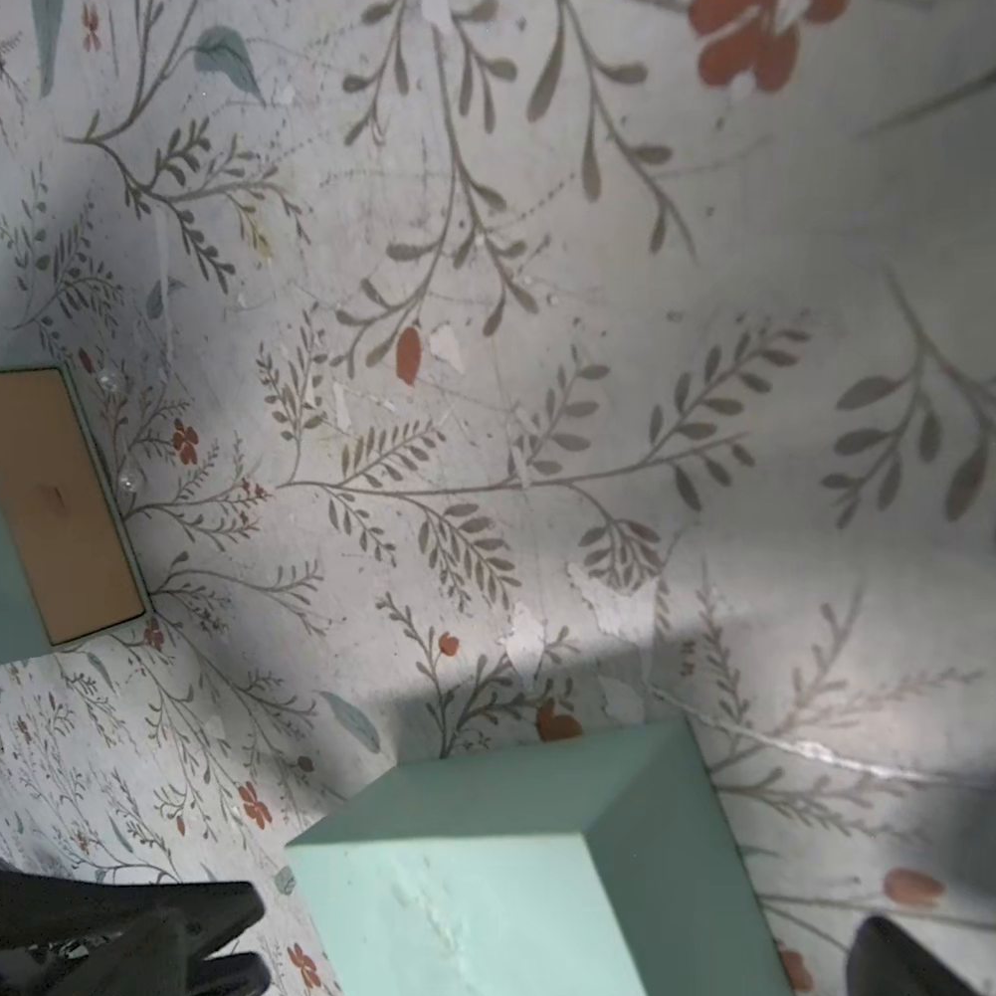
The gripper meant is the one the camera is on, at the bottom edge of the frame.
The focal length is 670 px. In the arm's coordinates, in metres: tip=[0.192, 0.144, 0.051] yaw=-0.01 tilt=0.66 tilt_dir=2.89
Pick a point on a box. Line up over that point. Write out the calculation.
Box: pixel (526, 894)
Where the gripper would land: (556, 920)
Error right in the picture ~ -0.005 m
Error up in the picture ~ 0.001 m
Picture right, in the arm's axes = (cos(yaw), sin(yaw)) = (cos(-0.01), sin(-0.01)) = (1.000, -0.010)
Picture up, in the arm's axes = (-sin(yaw), cos(yaw)) = (0.010, 1.000)
Move = error right * picture right + error up * picture up = -0.005 * (1.000, -0.010) + 0.001 * (0.010, 1.000) = (-0.005, 0.001) m
Goal = tip + move = (0.192, 0.144) + (-0.005, 0.001) = (0.187, 0.145) m
Length of the move = sqrt((-0.005)**2 + 0.001**2) = 0.005 m
Lined up before moving (within 0.02 m)? 0.005 < 0.02, so yes
